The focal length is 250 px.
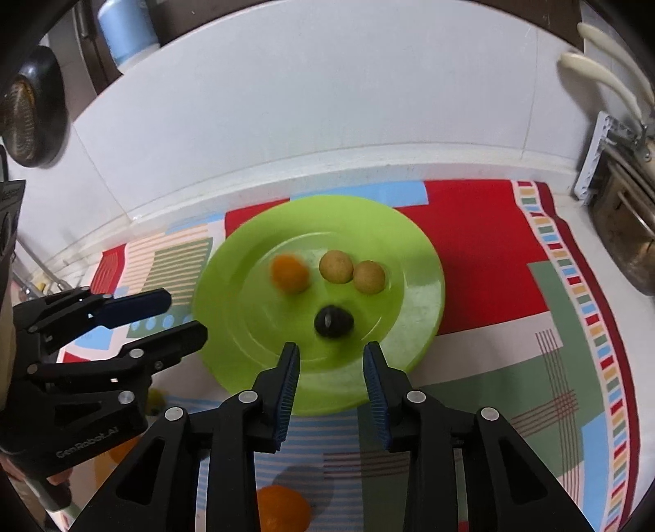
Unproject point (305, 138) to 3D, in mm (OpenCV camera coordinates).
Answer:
(-28, -154, 238)

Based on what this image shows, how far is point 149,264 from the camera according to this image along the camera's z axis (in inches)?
11.20

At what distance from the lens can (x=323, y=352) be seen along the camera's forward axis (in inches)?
7.05

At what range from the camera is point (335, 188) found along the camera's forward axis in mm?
273

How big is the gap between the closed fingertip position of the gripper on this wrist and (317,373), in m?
0.046

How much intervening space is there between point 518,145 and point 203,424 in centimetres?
39.2

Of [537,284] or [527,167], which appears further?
[527,167]

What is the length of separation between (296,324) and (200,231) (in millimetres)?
192

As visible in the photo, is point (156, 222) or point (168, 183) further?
point (156, 222)

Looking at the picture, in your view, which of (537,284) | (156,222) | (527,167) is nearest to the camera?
(537,284)

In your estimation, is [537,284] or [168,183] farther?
[168,183]

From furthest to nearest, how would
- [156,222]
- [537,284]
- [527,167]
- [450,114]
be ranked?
1. [156,222]
2. [527,167]
3. [450,114]
4. [537,284]

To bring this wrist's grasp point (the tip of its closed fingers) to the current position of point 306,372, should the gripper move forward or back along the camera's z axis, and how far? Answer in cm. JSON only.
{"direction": "forward", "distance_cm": 3.9}

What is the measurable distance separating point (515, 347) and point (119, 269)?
1.660 feet

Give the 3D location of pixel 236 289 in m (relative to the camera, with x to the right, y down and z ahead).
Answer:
(-0.088, 0.007, 0.224)

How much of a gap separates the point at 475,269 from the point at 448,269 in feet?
0.092

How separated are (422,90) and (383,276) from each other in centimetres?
19.7

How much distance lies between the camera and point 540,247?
0.670ft

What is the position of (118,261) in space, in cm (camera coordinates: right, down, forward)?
(-34.6, -3.3, 30.1)

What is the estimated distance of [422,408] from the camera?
0.218 ft

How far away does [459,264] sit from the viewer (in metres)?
0.208

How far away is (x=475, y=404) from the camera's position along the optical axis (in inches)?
5.53

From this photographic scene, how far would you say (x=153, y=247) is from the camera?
0.296m

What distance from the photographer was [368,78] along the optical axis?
0.184 metres

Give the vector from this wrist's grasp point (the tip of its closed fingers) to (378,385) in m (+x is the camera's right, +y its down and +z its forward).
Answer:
(0.015, 0.000, -0.048)

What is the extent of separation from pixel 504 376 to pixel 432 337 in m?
0.071

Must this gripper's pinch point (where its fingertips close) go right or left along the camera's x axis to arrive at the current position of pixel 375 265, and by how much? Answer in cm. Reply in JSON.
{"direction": "right", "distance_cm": 3.3}
